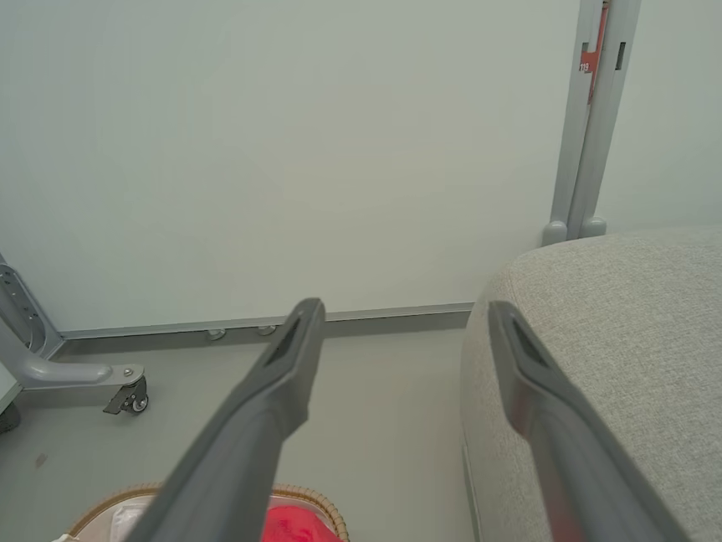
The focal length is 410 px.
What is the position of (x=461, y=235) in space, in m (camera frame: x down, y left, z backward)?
(-0.061, -0.176, -0.703)

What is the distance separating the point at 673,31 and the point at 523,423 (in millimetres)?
698

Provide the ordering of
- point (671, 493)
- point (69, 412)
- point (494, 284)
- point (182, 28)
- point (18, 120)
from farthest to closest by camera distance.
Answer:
point (69, 412)
point (18, 120)
point (182, 28)
point (494, 284)
point (671, 493)

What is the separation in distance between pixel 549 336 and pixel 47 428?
859mm

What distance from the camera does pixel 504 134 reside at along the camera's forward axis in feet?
2.004

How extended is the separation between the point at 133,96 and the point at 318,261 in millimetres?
368

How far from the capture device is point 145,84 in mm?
593

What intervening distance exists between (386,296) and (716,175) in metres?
0.595

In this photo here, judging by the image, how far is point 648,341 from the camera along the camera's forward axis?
10.60 inches

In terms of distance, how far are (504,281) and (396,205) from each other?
0.305m

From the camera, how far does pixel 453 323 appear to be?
32.90 inches

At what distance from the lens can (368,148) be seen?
0.632 m

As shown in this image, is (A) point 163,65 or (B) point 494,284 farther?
(A) point 163,65

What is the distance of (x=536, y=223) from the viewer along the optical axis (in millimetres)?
684

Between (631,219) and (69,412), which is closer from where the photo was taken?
(631,219)

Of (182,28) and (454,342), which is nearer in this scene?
(182,28)

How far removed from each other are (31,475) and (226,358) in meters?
0.347

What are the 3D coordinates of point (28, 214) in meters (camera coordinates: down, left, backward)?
(-0.095, 0.553, -0.707)

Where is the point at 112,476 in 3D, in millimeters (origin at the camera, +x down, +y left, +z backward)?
(319, 385, -646)

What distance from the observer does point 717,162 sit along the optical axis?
0.611 meters

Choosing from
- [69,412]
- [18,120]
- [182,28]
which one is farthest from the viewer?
[69,412]

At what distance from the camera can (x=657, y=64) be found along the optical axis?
0.547 metres

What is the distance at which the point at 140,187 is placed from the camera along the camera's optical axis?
676 mm
